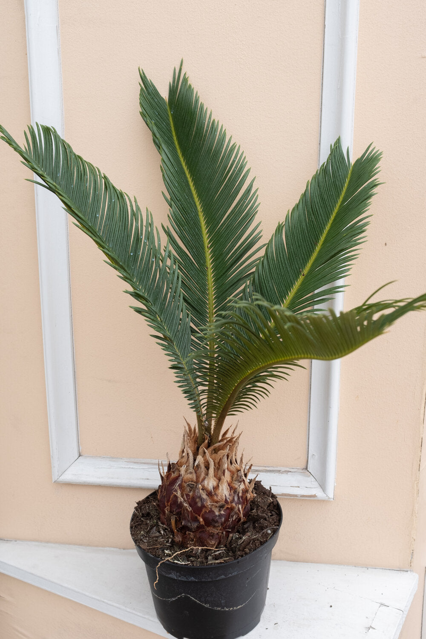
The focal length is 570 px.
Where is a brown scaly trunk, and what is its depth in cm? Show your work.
Location: (205, 491)
Opposite edges: (195, 545), (228, 429)
Size in the image = √((228 − 195)² + (545 − 429)²) = 121 px
Real size ≈ 14.0 cm
Depth = focal length × real size / size in the image = 570 × 14.0 / 121 = 66.0 cm
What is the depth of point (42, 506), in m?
0.886
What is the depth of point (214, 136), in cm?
70.8
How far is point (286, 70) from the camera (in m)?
0.729
